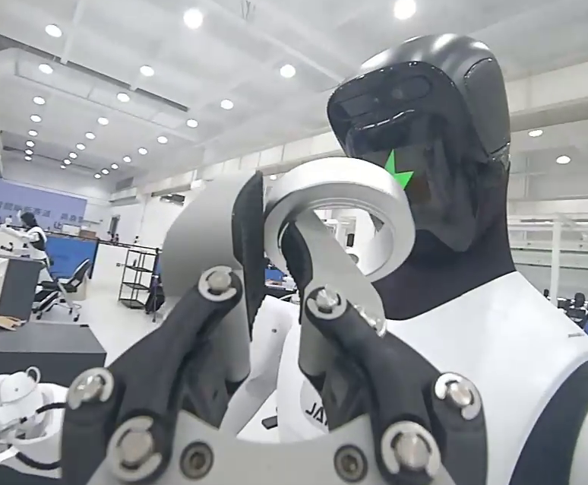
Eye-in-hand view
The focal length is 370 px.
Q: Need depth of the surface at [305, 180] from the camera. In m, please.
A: about 0.116 meters
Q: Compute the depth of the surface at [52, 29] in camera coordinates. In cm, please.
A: about 547.5 centimeters
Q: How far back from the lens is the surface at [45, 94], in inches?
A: about 264.1 inches
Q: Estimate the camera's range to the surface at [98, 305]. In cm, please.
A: about 547.3 centimeters
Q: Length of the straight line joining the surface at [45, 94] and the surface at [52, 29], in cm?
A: about 167.0 centimeters
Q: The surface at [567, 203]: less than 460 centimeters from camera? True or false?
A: false
